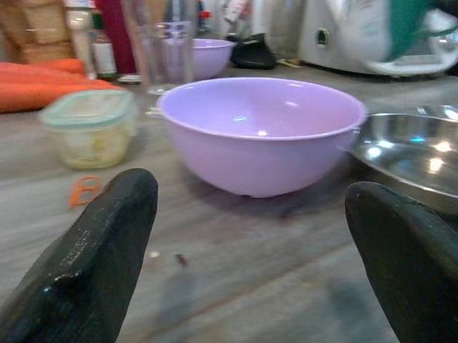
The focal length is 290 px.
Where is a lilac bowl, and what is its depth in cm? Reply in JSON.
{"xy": [222, 121], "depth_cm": 24.6}
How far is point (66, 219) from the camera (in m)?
0.179
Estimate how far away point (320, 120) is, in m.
0.234
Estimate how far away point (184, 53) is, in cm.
32.7
